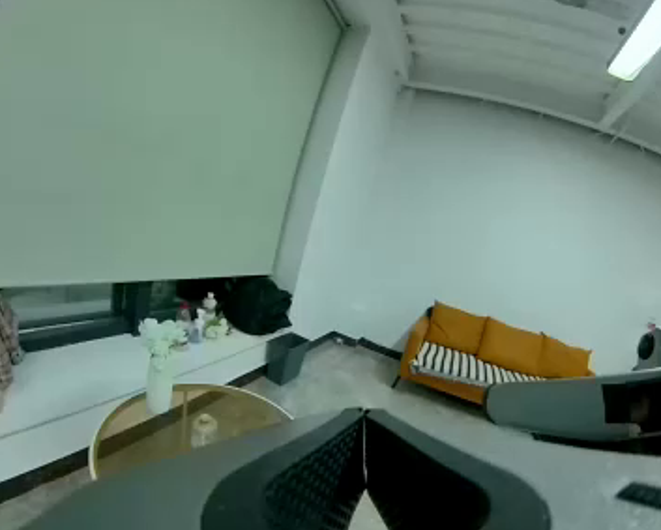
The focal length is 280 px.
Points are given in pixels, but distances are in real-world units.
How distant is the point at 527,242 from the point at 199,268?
2605 mm

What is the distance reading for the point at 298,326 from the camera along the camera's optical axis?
2173mm

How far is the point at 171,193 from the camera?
1174 millimetres

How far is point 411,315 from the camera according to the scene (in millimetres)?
2674

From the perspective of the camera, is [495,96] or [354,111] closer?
[354,111]

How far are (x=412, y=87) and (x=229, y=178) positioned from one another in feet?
7.177

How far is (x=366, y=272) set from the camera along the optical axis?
111.62 inches

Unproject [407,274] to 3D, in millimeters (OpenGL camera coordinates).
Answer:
(742, -89, -2674)

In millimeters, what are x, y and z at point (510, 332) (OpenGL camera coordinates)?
(1552, -587, -2125)

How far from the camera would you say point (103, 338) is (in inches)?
44.30

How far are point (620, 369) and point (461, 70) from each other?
132.75 inches

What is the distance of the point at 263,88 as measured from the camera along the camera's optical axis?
1.414 m

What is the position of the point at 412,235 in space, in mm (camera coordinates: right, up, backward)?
(788, 295, -2642)

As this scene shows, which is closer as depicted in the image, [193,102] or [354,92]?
[193,102]

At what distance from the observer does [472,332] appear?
7.395 ft

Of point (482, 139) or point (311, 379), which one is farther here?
point (482, 139)

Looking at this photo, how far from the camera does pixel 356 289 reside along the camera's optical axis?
113.34 inches

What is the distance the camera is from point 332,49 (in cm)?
177.2

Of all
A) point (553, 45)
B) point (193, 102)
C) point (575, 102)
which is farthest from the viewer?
point (575, 102)

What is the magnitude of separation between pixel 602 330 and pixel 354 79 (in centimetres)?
306.2

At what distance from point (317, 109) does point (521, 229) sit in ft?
6.662

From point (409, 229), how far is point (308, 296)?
1.200m

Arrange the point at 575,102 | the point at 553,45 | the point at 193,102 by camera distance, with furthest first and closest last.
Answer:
1. the point at 575,102
2. the point at 553,45
3. the point at 193,102
